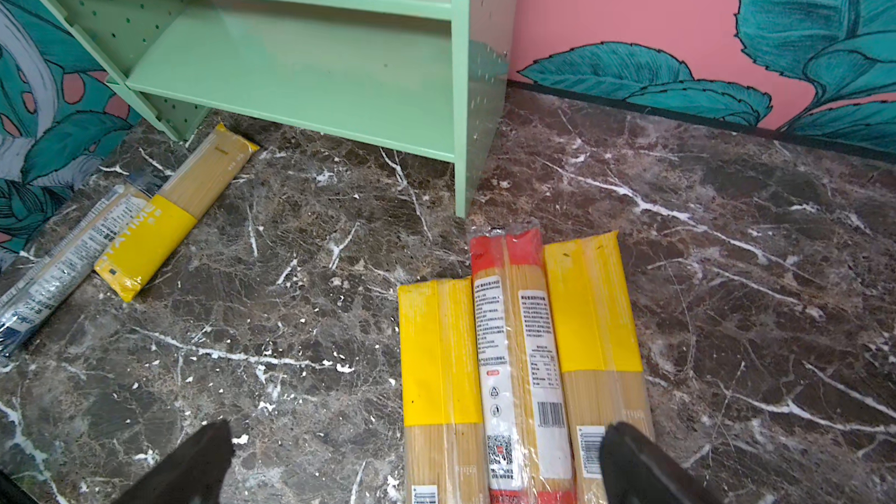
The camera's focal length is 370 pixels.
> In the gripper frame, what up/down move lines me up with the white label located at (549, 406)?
down by 8.3 inches
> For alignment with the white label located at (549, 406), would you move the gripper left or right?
right
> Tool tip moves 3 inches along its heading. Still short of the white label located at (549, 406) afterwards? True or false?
true
